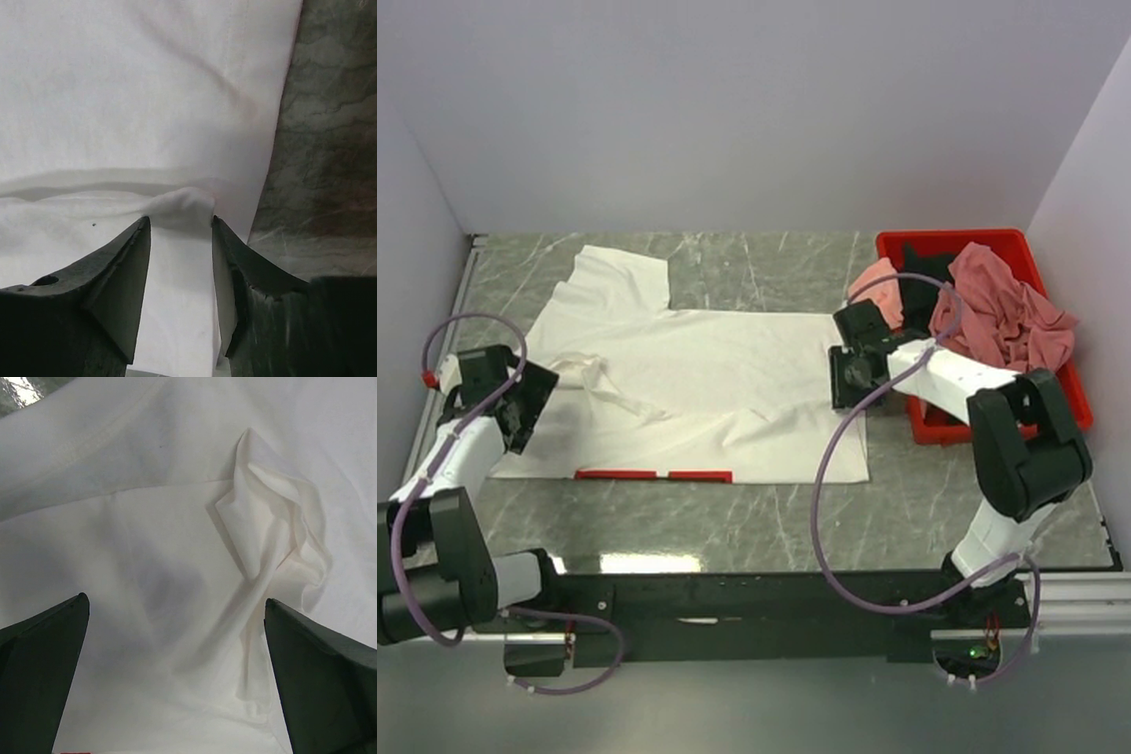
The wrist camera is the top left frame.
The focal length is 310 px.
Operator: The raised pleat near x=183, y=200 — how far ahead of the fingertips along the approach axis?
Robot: 1.0 cm
